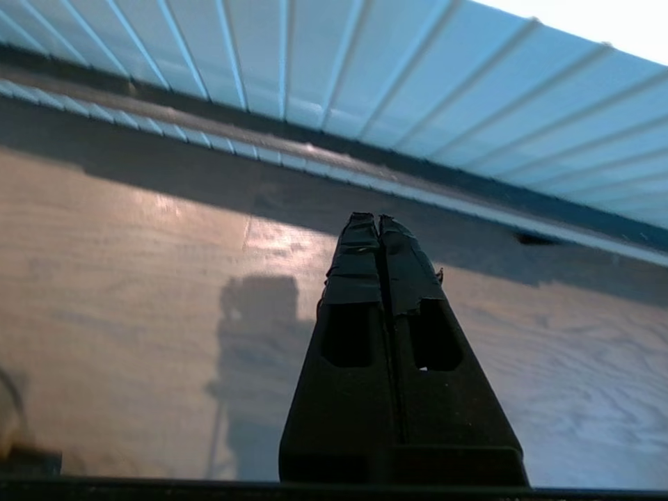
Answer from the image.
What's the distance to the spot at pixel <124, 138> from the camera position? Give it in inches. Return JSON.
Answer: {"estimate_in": 19.6}
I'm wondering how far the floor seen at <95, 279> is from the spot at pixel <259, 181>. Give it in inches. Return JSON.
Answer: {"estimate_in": 8.4}
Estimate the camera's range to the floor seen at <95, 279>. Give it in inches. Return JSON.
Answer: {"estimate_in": 19.5}
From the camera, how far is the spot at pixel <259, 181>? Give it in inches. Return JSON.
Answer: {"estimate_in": 20.4}
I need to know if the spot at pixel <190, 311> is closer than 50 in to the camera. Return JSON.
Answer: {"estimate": true}
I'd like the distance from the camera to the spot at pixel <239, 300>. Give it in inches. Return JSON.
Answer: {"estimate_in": 20.3}
